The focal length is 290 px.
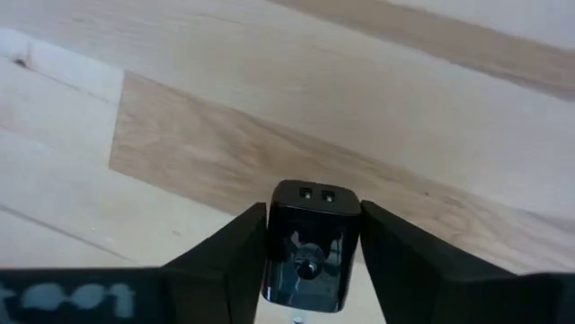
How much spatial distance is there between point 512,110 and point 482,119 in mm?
11

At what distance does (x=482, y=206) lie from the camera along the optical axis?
0.117 m

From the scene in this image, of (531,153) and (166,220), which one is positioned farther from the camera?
(166,220)

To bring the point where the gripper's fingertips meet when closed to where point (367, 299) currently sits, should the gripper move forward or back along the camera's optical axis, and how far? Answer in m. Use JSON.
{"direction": "forward", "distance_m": 0.022}

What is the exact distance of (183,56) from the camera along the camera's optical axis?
4.55 inches

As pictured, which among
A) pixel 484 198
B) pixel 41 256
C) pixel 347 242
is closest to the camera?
pixel 347 242

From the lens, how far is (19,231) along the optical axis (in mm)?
142

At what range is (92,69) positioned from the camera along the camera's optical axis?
0.121 metres

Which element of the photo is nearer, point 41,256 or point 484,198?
point 484,198

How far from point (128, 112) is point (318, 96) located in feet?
0.263

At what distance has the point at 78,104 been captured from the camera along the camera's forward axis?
0.125 metres

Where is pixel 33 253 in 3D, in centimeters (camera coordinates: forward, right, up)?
(14.4, -12.8, -4.4)

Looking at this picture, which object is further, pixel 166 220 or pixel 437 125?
pixel 166 220

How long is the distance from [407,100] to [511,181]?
0.053 m

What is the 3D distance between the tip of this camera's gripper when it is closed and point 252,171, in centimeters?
3.3

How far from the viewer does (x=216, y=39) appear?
0.371ft

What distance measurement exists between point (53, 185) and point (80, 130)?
1.24 inches

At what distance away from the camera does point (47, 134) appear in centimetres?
12.9

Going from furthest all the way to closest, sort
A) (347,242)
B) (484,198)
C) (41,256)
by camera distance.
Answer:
(41,256), (484,198), (347,242)

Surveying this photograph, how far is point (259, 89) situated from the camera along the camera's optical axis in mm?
116

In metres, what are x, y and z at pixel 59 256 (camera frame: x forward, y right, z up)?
(0.143, -0.114, -0.045)

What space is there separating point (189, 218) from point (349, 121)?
3.21 inches

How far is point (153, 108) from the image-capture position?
0.122 meters

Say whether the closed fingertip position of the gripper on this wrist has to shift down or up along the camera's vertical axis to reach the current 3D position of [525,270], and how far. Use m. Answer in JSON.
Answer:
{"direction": "down", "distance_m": 0.025}

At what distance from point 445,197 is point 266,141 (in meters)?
0.076

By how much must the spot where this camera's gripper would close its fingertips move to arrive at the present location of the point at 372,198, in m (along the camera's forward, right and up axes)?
(0.011, 0.024, 0.005)

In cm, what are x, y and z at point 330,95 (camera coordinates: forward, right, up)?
(11.4, 1.6, 2.7)
